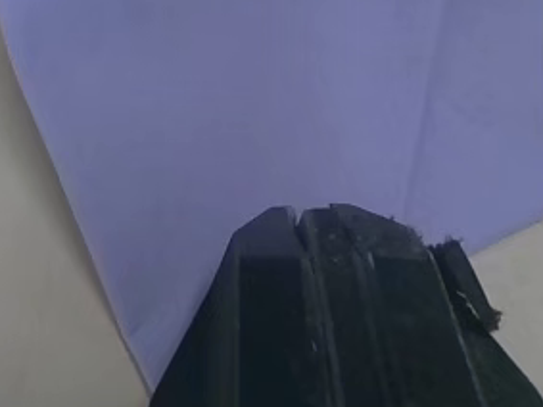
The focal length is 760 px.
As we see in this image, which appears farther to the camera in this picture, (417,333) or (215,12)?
(215,12)

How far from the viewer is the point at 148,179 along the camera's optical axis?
9.4 centimetres

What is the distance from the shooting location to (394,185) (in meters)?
0.105

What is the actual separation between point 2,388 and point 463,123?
0.241 ft

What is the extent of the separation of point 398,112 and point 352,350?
0.179 ft

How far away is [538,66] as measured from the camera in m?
0.129

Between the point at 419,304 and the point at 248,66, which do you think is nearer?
the point at 419,304

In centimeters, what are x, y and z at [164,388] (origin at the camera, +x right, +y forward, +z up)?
(-1.0, 7.2, -1.7)

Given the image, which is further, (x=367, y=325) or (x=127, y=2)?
(x=127, y=2)

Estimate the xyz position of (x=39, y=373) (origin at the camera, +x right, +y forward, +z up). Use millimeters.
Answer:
(-28, 90, -20)

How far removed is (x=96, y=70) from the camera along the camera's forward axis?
0.310ft

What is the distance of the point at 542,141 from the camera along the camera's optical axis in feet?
0.390

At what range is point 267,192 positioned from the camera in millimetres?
98

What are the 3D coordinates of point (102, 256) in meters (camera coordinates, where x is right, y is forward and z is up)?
(-0.021, 0.093, -0.006)

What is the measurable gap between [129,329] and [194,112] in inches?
1.12

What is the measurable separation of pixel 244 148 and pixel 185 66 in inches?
0.53

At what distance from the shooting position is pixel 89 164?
0.094m

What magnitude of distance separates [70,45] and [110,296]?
0.104 feet

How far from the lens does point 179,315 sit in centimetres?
9.0

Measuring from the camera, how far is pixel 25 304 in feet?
0.307
